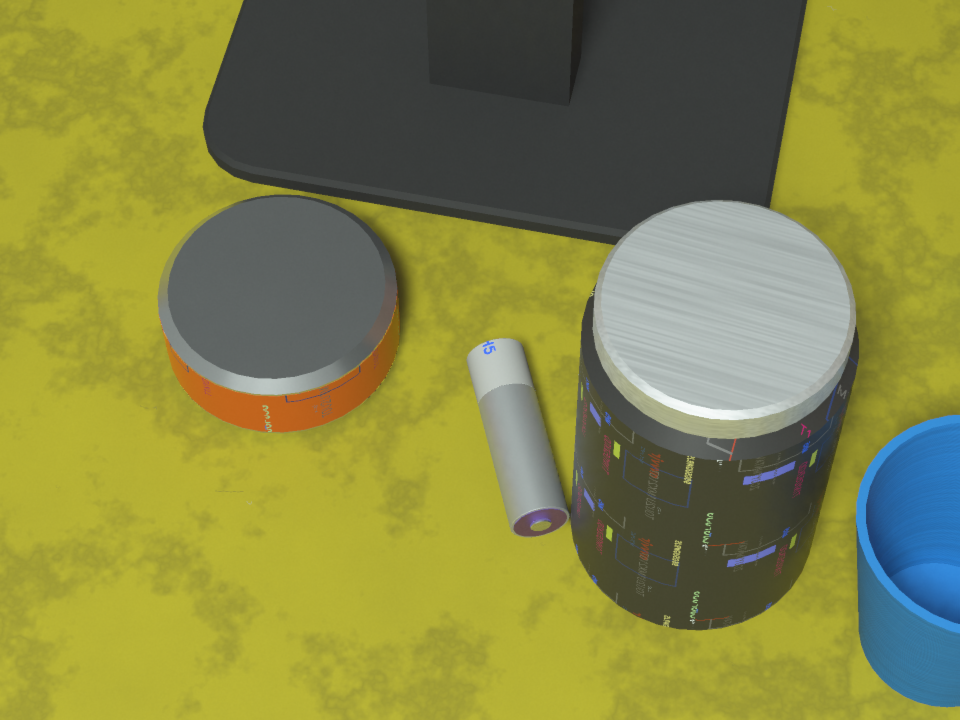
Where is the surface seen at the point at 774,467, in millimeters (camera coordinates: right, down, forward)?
(87, 32, 670)

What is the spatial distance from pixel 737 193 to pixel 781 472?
0.200m

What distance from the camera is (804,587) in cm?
77.6

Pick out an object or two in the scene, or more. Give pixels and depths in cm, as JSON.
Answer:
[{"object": "can", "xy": [280, 313], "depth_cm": 79.4}]

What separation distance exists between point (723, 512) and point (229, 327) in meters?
0.200

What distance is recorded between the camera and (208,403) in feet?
2.631

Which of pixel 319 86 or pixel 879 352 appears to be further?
pixel 319 86

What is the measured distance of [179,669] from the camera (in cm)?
76.2

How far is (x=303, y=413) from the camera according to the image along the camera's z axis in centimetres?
79.5

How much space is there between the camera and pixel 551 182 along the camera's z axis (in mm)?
854

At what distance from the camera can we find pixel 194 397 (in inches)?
31.81

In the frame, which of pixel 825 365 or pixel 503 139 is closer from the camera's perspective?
pixel 825 365

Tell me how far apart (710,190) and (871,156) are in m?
0.069

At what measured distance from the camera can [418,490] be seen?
2.615 ft

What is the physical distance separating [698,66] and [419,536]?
0.742 feet

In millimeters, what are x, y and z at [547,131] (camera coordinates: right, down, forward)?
(26, -87, 866)

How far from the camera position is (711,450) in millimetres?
661
